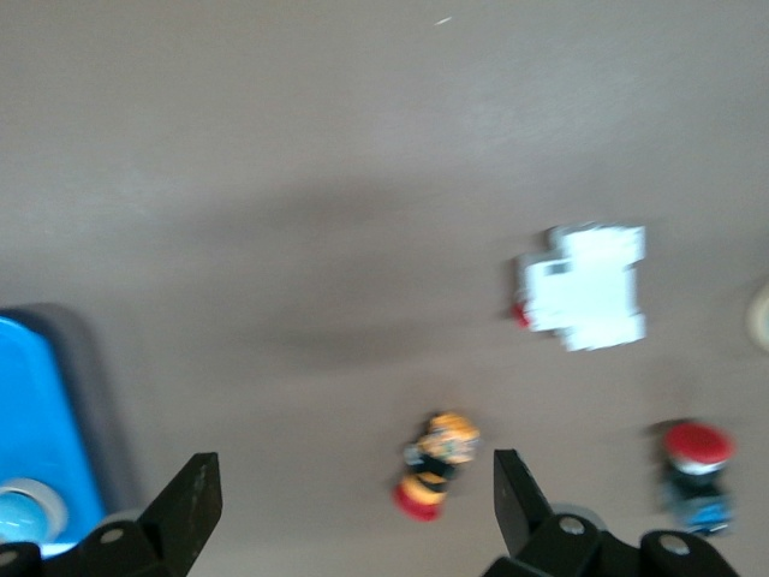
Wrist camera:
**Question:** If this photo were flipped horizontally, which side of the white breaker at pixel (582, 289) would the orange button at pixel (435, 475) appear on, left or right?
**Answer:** right

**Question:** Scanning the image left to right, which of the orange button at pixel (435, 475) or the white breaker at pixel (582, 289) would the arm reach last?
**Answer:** the white breaker

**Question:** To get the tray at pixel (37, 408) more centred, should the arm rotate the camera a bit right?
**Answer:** no

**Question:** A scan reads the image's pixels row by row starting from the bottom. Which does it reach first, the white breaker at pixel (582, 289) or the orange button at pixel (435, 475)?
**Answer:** the orange button

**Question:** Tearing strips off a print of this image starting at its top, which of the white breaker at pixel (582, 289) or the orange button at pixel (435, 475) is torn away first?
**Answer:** the white breaker

